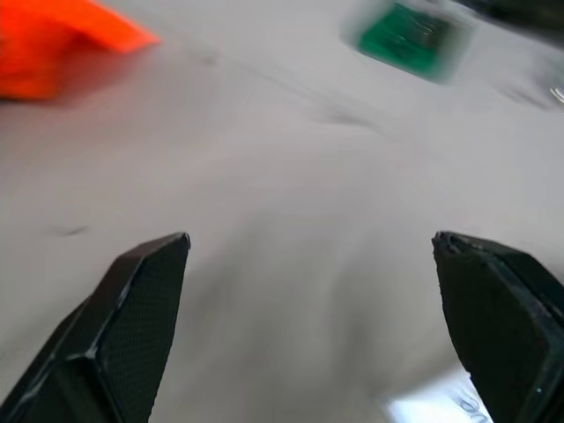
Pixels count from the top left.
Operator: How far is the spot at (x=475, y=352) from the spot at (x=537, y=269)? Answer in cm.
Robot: Around 2.2 centimetres.
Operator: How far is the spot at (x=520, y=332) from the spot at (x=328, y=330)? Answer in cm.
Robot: Around 9.7 centimetres.
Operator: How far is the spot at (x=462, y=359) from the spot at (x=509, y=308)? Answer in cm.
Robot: Around 2.3 centimetres.
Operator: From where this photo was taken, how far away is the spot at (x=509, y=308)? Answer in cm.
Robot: Around 6.5 centimetres.
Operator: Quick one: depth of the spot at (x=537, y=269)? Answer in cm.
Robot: Around 6.8 centimetres.
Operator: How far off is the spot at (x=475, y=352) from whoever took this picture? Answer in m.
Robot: Around 0.076 metres.
